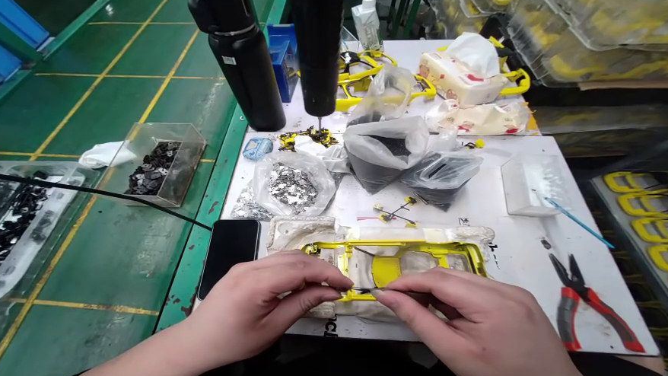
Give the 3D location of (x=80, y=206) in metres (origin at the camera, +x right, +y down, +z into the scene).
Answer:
(-0.479, 0.046, 0.420)

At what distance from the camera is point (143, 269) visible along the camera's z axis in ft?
1.152

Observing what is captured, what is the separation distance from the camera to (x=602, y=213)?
89.0 cm

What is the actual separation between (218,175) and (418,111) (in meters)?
0.464

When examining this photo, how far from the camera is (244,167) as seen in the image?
1.491ft

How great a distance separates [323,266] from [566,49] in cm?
74.2

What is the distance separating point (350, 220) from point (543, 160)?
363 millimetres

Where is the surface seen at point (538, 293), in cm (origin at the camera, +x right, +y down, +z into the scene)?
(29.0, 19.9, 33.5)

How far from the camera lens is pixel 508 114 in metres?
0.505

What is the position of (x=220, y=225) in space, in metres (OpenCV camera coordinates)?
(-0.182, 0.081, 0.366)

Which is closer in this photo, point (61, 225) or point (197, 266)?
point (197, 266)

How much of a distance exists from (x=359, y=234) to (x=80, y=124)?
0.708m

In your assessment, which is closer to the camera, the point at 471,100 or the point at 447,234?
the point at 447,234

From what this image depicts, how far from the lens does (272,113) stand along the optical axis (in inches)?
18.87

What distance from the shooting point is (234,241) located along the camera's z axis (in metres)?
0.351

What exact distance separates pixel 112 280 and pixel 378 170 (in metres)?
0.489

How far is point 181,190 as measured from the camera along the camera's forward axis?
422 mm

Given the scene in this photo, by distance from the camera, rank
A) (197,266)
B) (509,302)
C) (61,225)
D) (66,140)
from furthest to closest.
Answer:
(66,140) → (61,225) → (197,266) → (509,302)

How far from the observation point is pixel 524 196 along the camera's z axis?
0.386m

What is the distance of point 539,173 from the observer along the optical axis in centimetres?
43.3

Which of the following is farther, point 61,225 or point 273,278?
point 61,225

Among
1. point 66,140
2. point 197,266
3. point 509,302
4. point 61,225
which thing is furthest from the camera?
point 66,140

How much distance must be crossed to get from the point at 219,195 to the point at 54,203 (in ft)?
1.047
